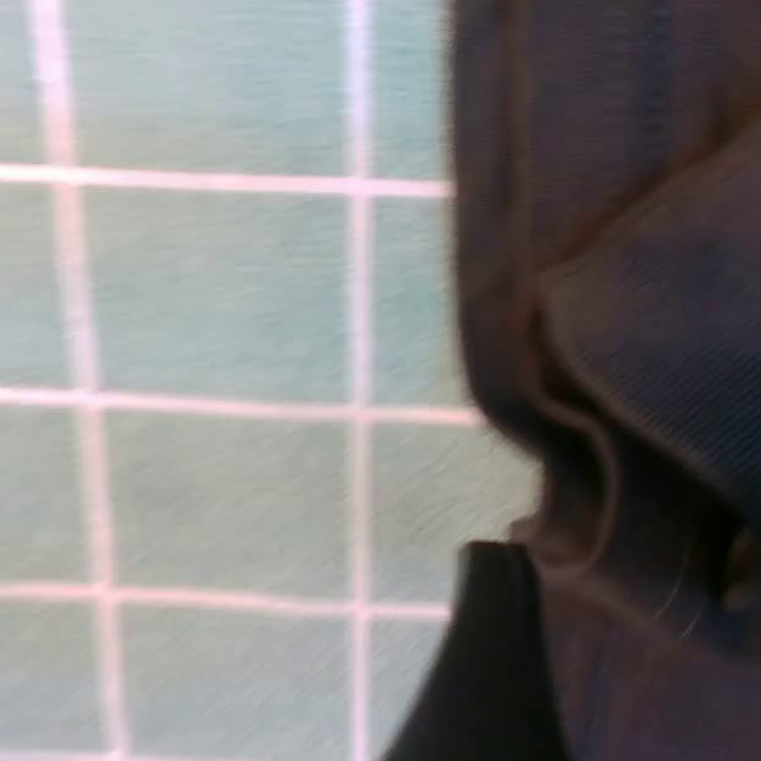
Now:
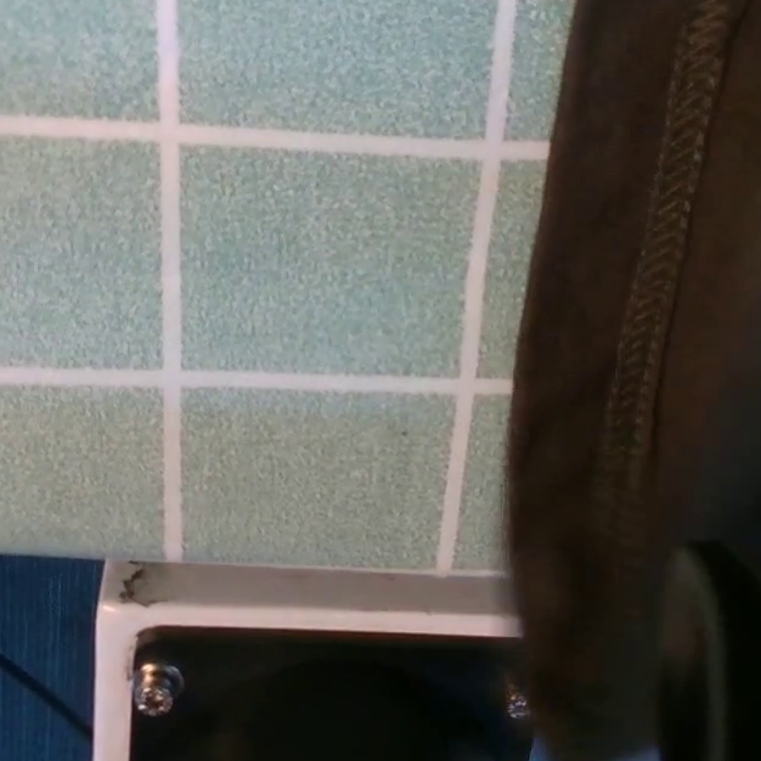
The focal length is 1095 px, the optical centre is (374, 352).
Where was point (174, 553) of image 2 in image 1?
out of view
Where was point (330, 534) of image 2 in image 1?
out of view
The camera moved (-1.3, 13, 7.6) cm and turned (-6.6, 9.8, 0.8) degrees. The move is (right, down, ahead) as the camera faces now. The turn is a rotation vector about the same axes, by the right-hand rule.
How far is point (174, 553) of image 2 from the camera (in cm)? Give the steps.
Same point in image 1: out of view, so can't triangulate
Estimated depth ≈ 19.5 cm
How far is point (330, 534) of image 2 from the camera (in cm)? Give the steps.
Same point in image 1: out of view, so can't triangulate
Estimated depth ≈ 19.6 cm
